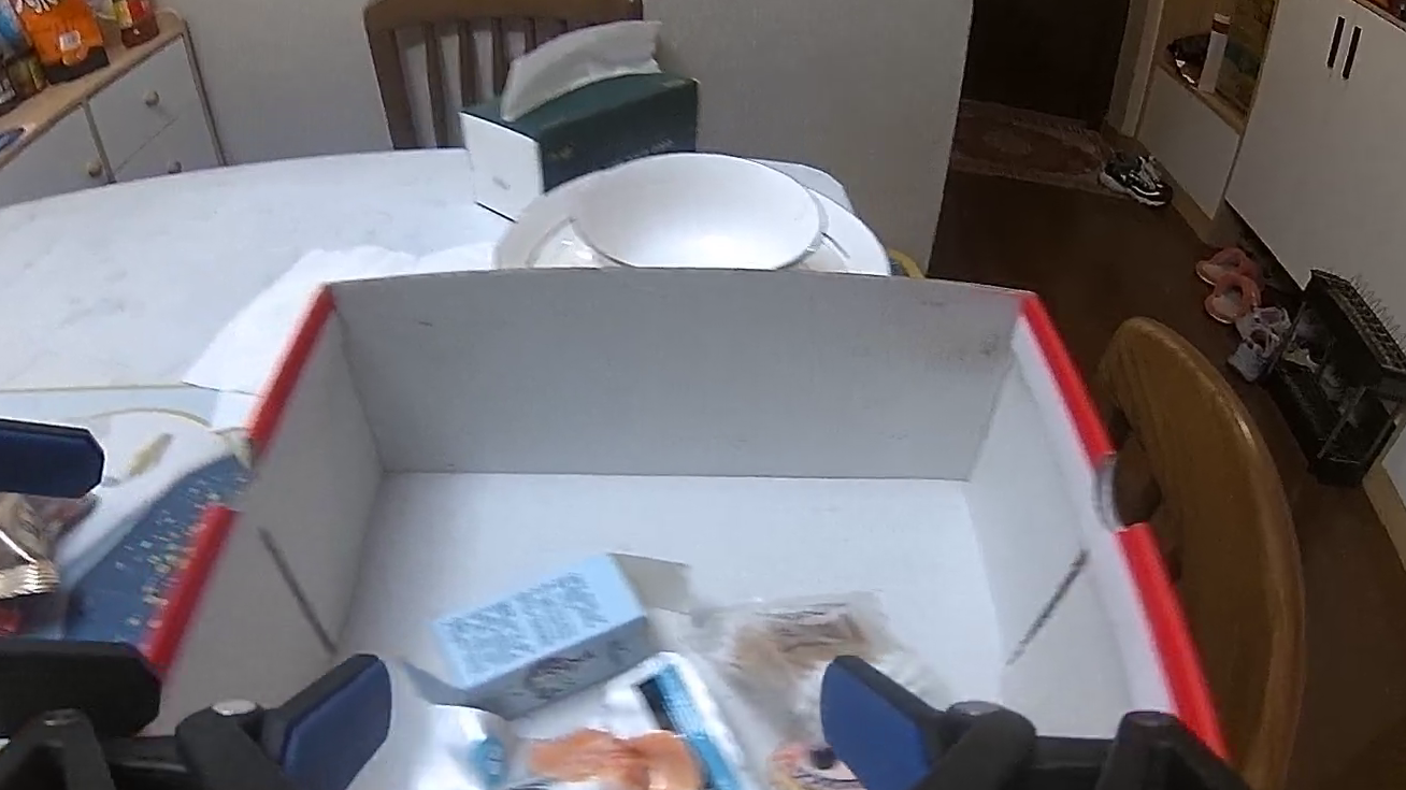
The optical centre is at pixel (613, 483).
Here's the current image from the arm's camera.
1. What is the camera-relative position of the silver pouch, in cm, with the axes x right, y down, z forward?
0.3, 10.0, 25.2
